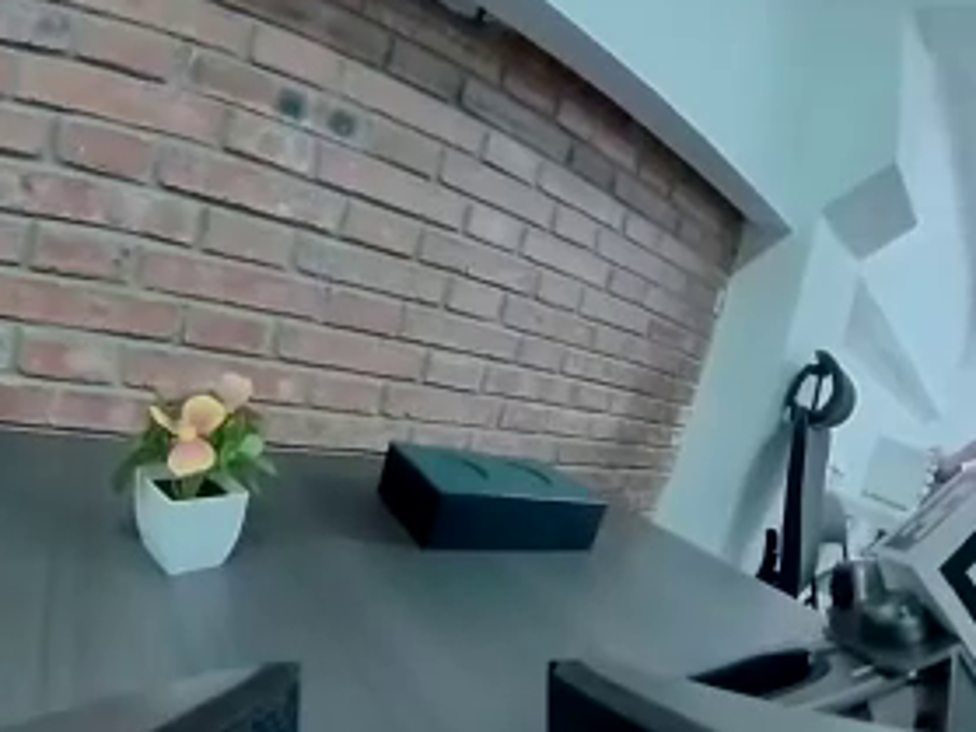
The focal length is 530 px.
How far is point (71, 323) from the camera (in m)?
0.53
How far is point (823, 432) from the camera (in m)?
1.15
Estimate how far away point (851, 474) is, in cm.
203.0
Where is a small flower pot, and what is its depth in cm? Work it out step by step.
Location: (190, 534)
Opposite edges: (138, 520), (243, 520)
Size in the image = 243 - 138 = 105 px
Physical size ≈ 7.9 cm
Distance from the camera = focal length * physical size / size in the image = 530 * 7.9 / 105 = 39.9 cm
